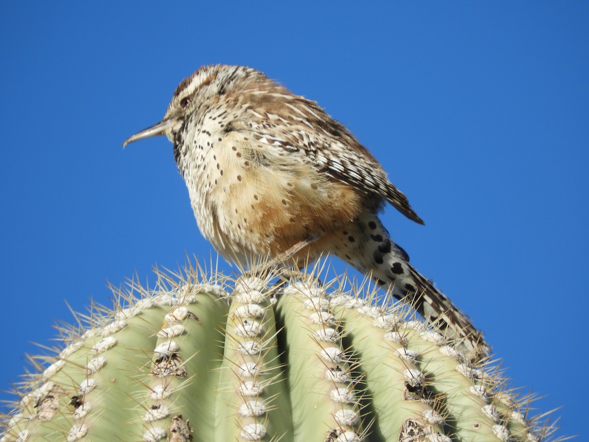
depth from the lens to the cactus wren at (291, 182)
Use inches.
14 in
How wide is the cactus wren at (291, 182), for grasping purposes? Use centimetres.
7 cm
